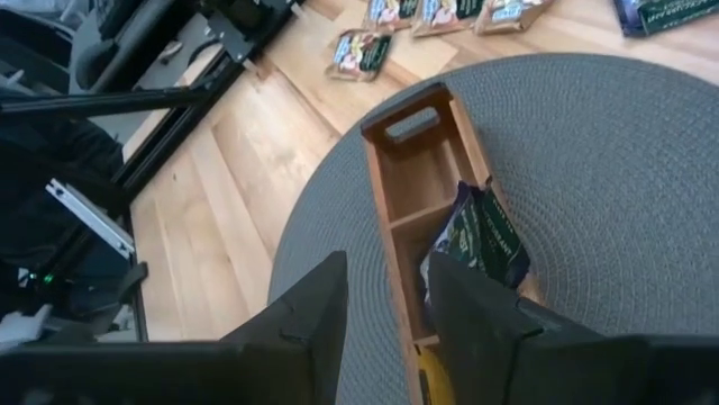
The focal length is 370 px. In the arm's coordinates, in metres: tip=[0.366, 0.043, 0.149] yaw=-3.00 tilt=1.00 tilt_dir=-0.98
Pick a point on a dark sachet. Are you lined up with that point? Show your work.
Dark sachet: pixel (482, 234)
Where the gripper would land if lowered vertically: (515, 335)
Offset right in the image ≈ 0.005 m, after correcting for the viewing angle (in raw pixels, the point is left of the landing spot)
Offset up in the image ≈ 0.044 m
Image right, in the arm's axes = (cos(yaw), sin(yaw)) = (cos(-3.00), sin(-3.00)) = (-0.990, -0.141)
Image up, in the arm's axes = (-sin(yaw), cos(yaw)) = (0.141, -0.990)
Move = offset right × image right + offset up × image up = 0.005 × (-0.990, -0.141) + 0.044 × (0.141, -0.990) = (0.001, -0.044) m
New position = tip + move = (0.366, 0.043) + (0.001, -0.044) = (0.367, -0.001) m
Length of the move = √(0.001² + (-0.044)²) = 0.044 m
Lined up (within 0.02 m)? 0.044 ≥ 0.02, so no
